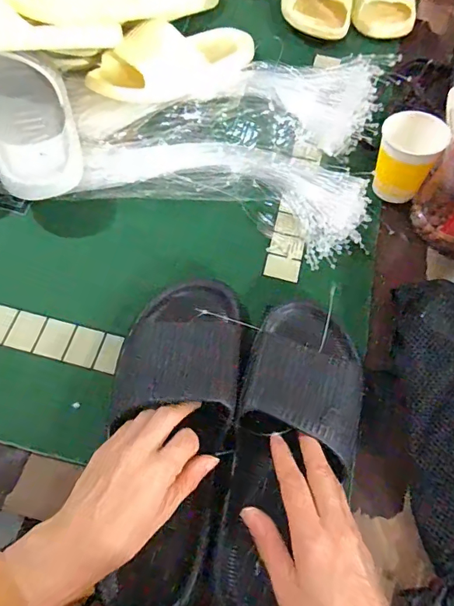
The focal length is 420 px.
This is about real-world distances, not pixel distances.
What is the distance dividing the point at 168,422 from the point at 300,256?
9.71 inches

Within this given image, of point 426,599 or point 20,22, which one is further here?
point 20,22

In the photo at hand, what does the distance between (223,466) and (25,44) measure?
475 mm

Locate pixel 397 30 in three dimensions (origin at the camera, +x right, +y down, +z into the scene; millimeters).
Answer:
(268, -429, 667)

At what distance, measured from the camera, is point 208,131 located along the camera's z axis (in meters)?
0.524

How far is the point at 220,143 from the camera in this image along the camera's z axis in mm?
517

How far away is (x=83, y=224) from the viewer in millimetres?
493

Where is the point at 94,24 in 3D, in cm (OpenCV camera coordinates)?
(-15.3, -32.1, 48.9)

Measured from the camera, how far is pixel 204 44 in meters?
0.555

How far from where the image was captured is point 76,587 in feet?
0.908

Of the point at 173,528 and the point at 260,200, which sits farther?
the point at 260,200

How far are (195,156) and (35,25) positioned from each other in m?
0.213

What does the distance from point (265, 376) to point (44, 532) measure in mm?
205

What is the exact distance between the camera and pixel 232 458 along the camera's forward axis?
35.4 centimetres

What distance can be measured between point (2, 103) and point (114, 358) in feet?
1.155

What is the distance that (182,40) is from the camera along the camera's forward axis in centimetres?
53.4

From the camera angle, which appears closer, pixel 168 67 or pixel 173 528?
pixel 173 528

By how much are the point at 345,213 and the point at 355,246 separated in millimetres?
39

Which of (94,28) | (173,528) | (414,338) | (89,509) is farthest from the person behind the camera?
(94,28)

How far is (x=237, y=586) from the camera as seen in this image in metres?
0.330

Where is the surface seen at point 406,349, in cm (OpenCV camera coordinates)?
(18.4, 4.8, 43.4)

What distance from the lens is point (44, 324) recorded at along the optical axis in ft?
1.430

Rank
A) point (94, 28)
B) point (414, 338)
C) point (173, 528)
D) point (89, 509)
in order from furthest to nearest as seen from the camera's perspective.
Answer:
1. point (94, 28)
2. point (414, 338)
3. point (173, 528)
4. point (89, 509)
